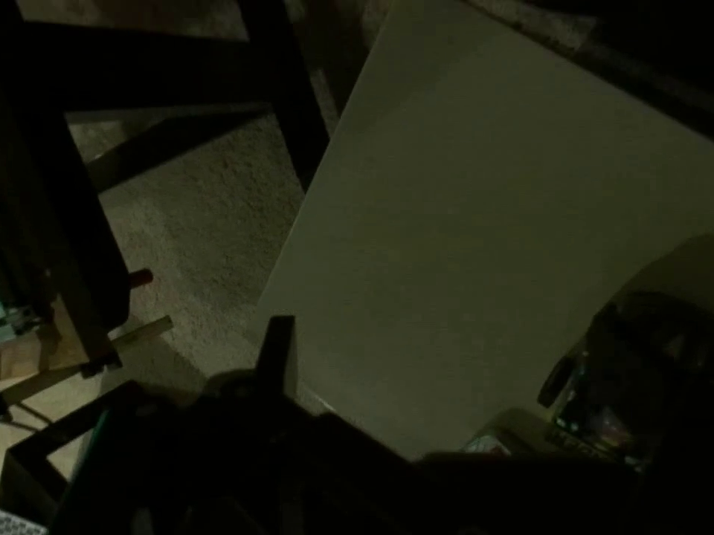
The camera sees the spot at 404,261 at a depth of 317 millimetres.
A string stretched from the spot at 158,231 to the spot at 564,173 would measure 1346 millimetres.
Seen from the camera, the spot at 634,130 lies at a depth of 246 millimetres.
